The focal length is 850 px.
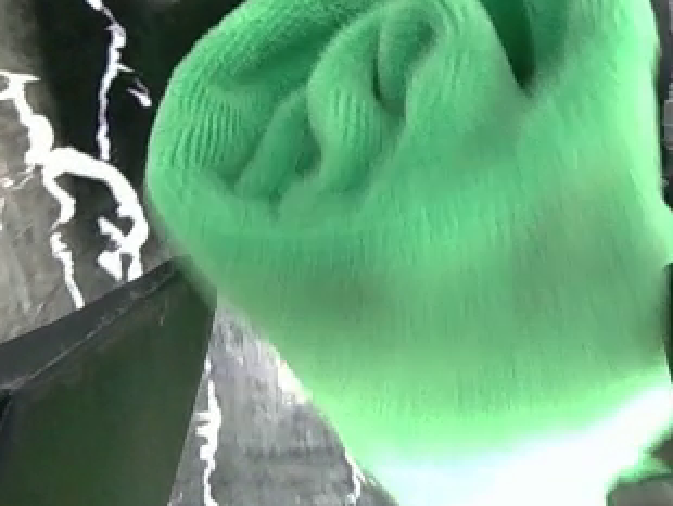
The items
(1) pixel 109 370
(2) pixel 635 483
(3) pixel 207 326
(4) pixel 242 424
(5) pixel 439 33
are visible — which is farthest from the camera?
(4) pixel 242 424

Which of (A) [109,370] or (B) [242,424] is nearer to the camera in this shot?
(A) [109,370]

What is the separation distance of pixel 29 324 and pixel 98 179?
36 millimetres

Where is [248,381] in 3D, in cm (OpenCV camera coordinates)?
(-2.1, 3.1, 21.4)

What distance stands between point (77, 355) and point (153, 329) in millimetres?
24

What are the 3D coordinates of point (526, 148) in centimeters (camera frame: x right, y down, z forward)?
(2.9, -1.6, 12.4)

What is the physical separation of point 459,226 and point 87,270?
0.10m

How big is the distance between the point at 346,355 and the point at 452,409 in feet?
0.06

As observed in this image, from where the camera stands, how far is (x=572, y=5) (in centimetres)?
13.4

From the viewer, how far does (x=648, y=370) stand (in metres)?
0.14

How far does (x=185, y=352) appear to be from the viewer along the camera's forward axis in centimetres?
14.3

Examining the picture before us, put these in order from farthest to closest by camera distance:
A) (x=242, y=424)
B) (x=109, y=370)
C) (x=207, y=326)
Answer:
(x=242, y=424)
(x=207, y=326)
(x=109, y=370)

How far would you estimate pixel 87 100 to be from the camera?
18.2 centimetres

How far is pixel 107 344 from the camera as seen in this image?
0.362 feet

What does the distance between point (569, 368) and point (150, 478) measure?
6.6 cm

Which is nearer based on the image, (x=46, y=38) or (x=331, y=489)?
(x=46, y=38)

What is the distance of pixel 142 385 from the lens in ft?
0.40

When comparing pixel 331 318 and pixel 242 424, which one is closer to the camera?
pixel 331 318

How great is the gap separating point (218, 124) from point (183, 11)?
0.154ft

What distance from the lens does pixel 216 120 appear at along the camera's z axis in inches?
5.70

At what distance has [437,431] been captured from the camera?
5.53 inches

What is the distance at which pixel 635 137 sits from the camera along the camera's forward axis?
0.12m

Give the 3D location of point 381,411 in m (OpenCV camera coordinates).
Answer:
(0.008, 0.026, 0.140)
